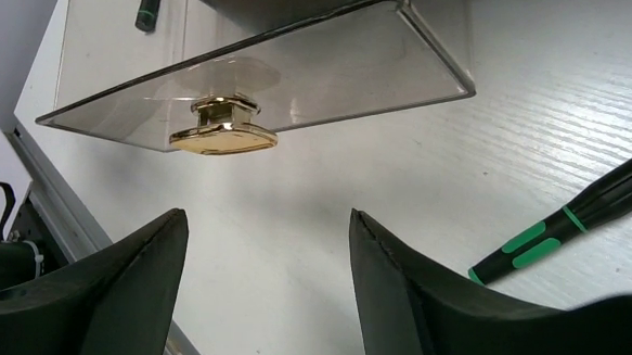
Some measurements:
the green-handled screwdriver at (604, 202) left/right of gripper: Right
forward reach from the gripper tips to the green-handled screwdriver at (604, 202): 1.5cm
